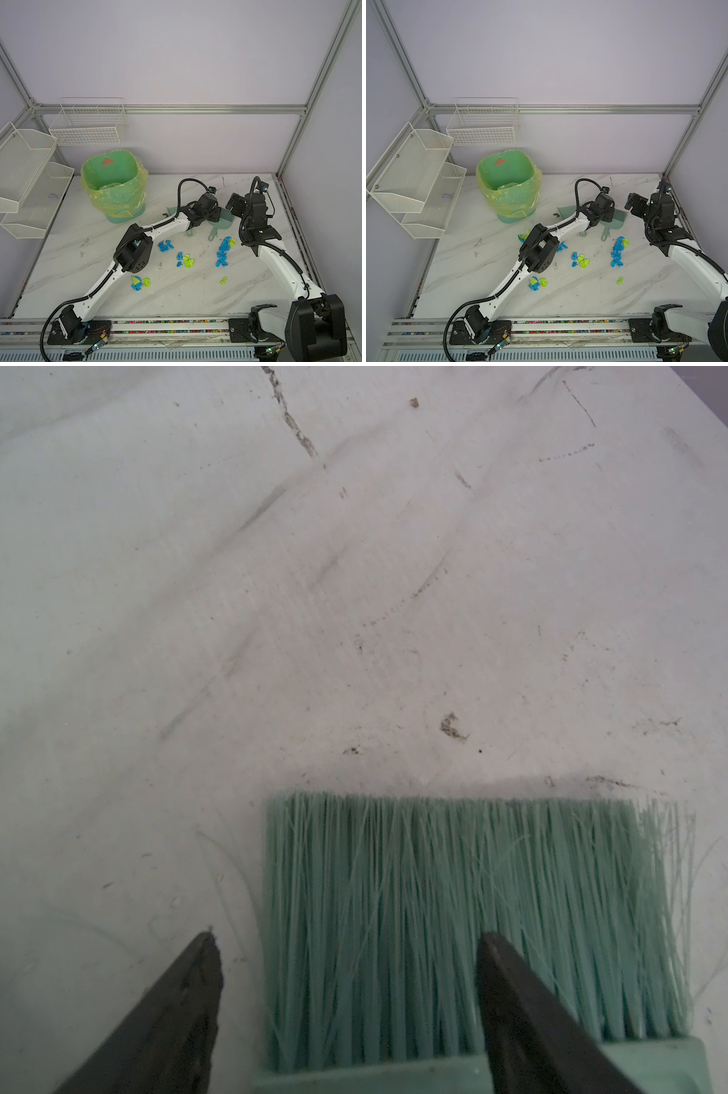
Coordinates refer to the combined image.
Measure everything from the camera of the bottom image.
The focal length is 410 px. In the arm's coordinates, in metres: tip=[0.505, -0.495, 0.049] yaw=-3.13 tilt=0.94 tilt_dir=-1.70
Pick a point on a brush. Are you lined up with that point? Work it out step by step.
Brush: pixel (444, 920)
Where the gripper would land if it went straight down: (340, 960)
Offset right in the image ≈ 0.029 m
Offset up in the image ≈ 0.009 m
Image right, in the arm's axes = (cos(yaw), sin(yaw)) = (cos(-3.13), sin(-3.13)) = (-1.000, -0.012)
Image up, in the arm's axes = (-sin(yaw), cos(yaw)) = (0.012, -1.000)
Move = offset right * image right + offset up * image up = 0.029 * (-1.000, -0.012) + 0.009 * (0.012, -1.000) = (-0.029, -0.009) m
Target = tip + move = (0.505, -0.495) + (-0.029, -0.009) = (0.476, -0.504) m
Distance to move = sqrt((-0.029)^2 + (-0.009)^2) = 0.030 m
Lined up (within 0.02 m)? 0.030 >= 0.02, so no
